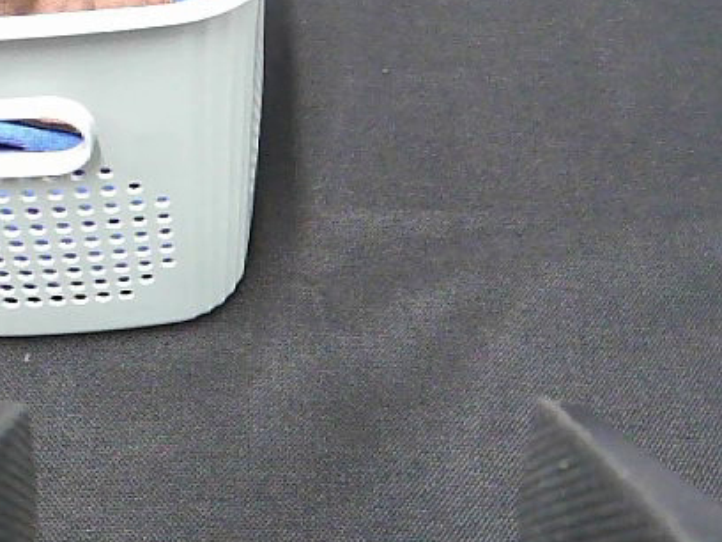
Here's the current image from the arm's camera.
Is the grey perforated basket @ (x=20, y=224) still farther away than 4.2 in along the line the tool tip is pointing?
yes
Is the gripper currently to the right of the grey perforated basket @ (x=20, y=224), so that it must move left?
yes
